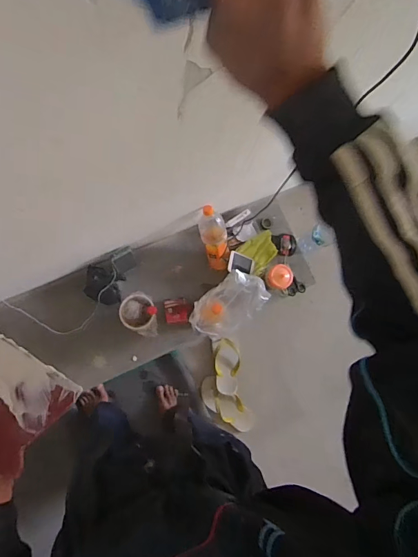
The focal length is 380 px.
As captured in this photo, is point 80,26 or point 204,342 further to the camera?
point 204,342

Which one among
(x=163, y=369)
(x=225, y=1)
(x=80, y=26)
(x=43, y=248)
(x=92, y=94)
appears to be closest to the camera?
(x=225, y=1)

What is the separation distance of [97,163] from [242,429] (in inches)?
38.89

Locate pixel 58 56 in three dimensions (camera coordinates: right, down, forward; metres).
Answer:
(-0.360, -0.533, 0.923)

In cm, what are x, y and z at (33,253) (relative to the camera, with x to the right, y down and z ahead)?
(-52.1, -7.5, 114.2)

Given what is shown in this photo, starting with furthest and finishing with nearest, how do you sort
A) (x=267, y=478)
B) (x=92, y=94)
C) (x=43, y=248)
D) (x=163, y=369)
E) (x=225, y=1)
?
1. (x=163, y=369)
2. (x=267, y=478)
3. (x=43, y=248)
4. (x=92, y=94)
5. (x=225, y=1)

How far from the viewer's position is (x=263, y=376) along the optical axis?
134.9 centimetres

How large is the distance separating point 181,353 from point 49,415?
93.1cm

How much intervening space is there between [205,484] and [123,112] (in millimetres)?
963

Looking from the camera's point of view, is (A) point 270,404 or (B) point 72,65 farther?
(A) point 270,404

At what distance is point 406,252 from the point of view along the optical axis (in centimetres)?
28.8

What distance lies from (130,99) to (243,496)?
99.8 cm

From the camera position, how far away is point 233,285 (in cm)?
106.2

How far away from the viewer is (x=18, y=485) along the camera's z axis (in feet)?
3.681

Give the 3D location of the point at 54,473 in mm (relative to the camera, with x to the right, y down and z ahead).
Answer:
(-472, 594, 1173)

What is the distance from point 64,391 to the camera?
1.395 feet

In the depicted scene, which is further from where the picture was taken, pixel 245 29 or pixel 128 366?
pixel 128 366

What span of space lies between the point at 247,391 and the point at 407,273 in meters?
1.151

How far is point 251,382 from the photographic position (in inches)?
53.78

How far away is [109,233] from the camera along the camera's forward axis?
1.227 m

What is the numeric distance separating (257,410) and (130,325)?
548 millimetres

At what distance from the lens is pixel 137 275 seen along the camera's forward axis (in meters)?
1.281

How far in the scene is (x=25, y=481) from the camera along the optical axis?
1.122m
